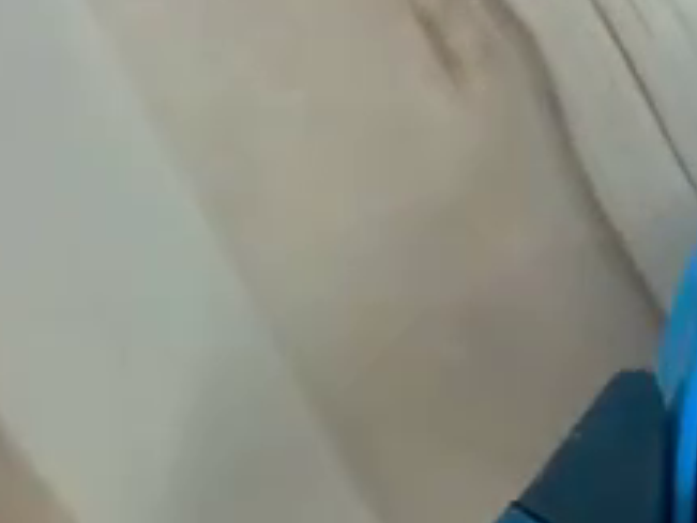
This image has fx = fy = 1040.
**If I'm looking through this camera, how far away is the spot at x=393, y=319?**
approx. 6.6 in

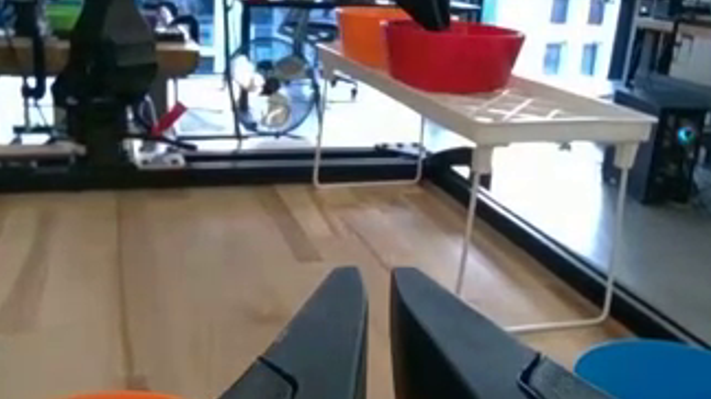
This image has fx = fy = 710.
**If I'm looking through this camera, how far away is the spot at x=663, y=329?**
approx. 19.5 in

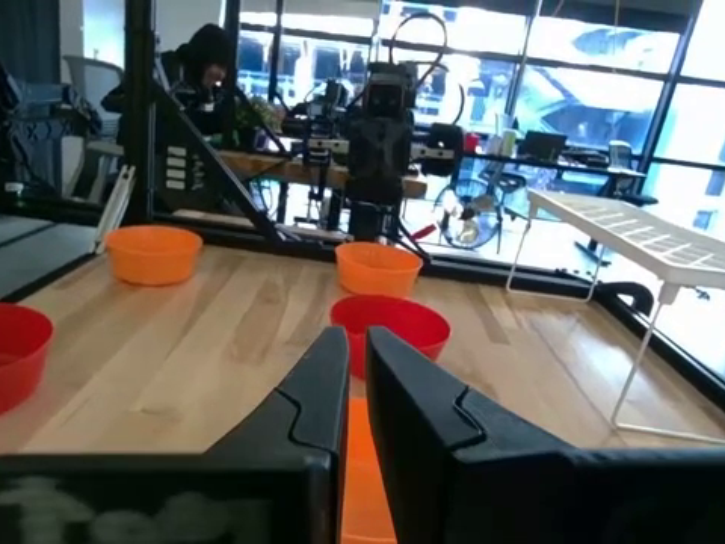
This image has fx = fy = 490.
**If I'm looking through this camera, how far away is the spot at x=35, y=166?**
approx. 30.6 in

